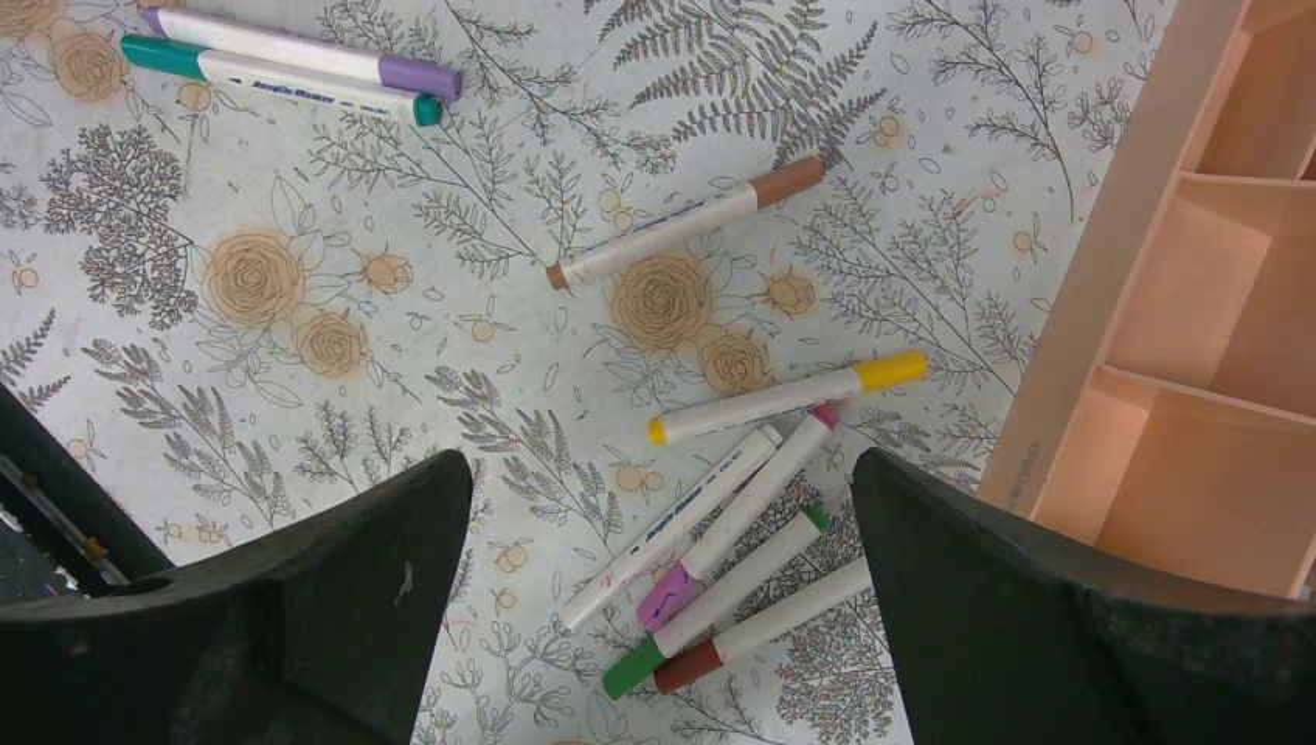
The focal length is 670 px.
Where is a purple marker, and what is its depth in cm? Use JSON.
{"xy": [664, 601], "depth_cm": 28.8}
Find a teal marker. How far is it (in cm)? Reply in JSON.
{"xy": [176, 58], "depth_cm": 26.3}
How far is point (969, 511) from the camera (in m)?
0.10
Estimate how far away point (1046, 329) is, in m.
0.30
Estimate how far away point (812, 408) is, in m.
0.29
